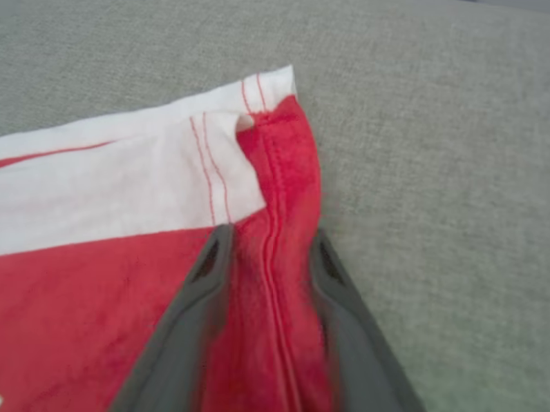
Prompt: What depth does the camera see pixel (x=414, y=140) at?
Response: Maybe 0.104 m.

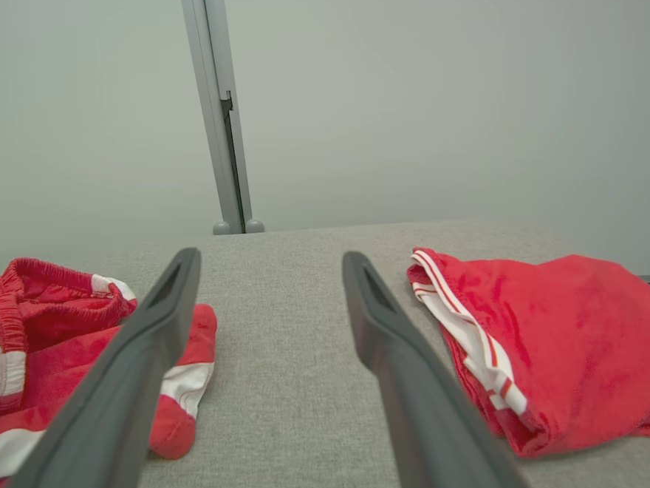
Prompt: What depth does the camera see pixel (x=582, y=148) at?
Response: Maybe 0.706 m.

